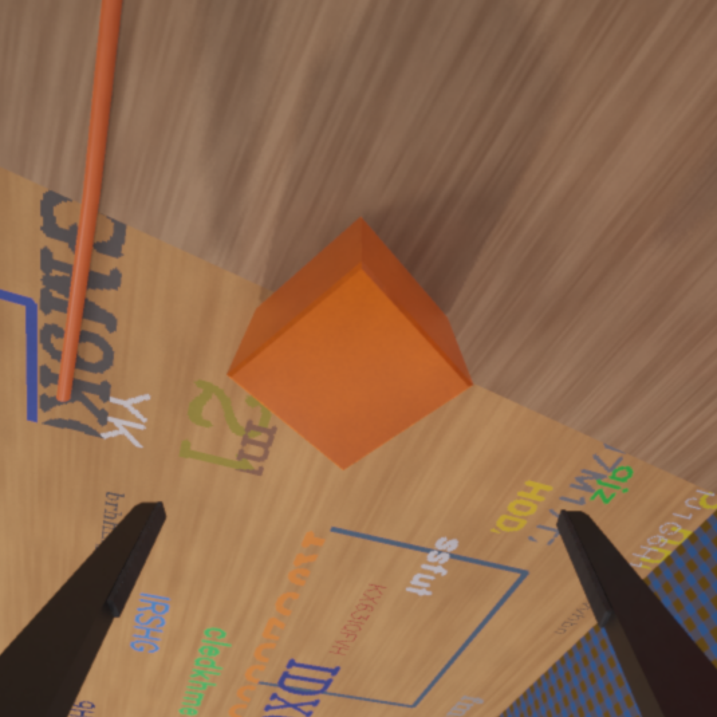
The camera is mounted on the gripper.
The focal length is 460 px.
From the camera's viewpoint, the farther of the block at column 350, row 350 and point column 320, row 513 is point column 320, row 513.
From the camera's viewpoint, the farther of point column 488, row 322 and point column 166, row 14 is point column 488, row 322.
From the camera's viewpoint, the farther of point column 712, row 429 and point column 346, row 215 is point column 712, row 429.
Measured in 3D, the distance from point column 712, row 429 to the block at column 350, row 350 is five inches.
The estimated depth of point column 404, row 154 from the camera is four inches.
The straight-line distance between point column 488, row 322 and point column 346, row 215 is two inches.
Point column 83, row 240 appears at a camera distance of four inches.
